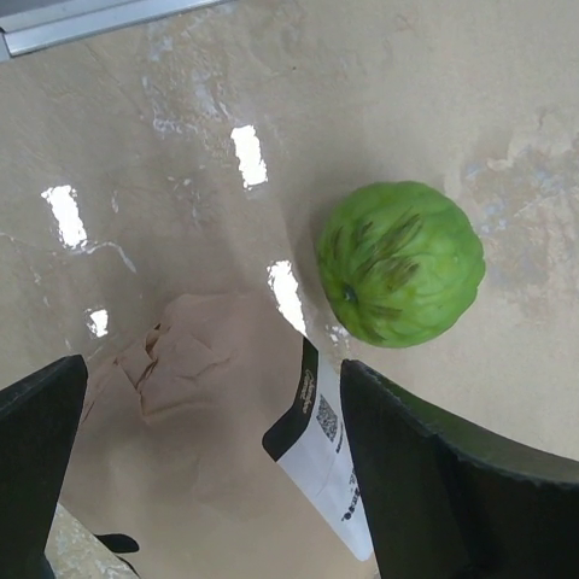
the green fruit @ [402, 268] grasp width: 6.6 centimeters
